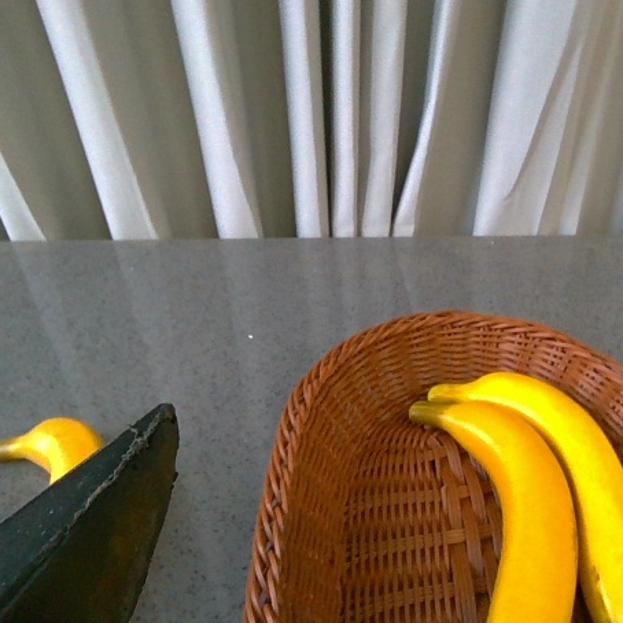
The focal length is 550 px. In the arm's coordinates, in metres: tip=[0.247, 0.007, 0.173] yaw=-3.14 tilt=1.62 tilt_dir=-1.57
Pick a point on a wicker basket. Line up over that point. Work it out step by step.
Wicker basket: at (379, 519)
Where the gripper would land: below the image
Offset right in the image: about -0.004 m
Offset up in the image: about 0.156 m
Image right, in the arm's axes = (cos(yaw), sin(yaw)) = (cos(-3.14), sin(-3.14)) = (-1.000, -0.002)
Image up, in the arm's axes = (-sin(yaw), cos(yaw)) = (0.002, -1.000)
Move = offset right * image right + offset up * image up = -0.004 * (-1.000, -0.002) + 0.156 * (0.002, -1.000) = (0.004, -0.156) m
Goal = tip + move = (0.247, 0.007) + (0.004, -0.156) = (0.251, -0.149) m
Distance to move = sqrt(0.004^2 + (-0.156)^2) = 0.156 m
Already lined up (within 0.02 m)? 0.156 >= 0.02, so no
